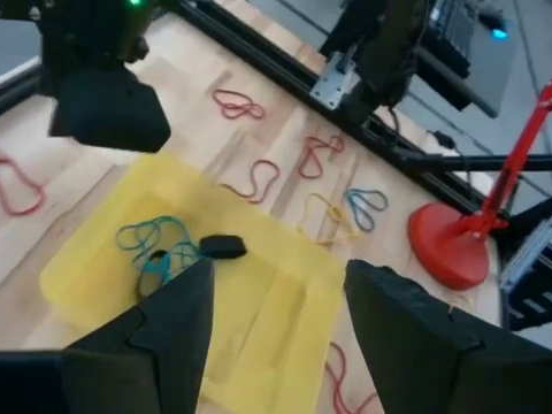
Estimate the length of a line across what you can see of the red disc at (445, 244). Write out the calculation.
Actual span ≈ 14.3 cm
Endpoints: (417, 209), (477, 285)
Span in pixels = √((477 − 417)² + (285 − 209)²) = 97 px
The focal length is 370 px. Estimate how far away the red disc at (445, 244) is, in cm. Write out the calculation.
Distance = focal length × actual span ÷ span in pixels = 370 × 14.3 ÷ 97 = 54.5 cm
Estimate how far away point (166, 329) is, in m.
0.065
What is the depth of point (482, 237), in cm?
56.3
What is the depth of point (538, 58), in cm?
322.9
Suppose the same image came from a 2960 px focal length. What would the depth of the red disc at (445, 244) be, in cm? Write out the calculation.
Distance = focal length × actual span ÷ span in pixels = 2960 × 14.3 ÷ 97 = 436.4 cm
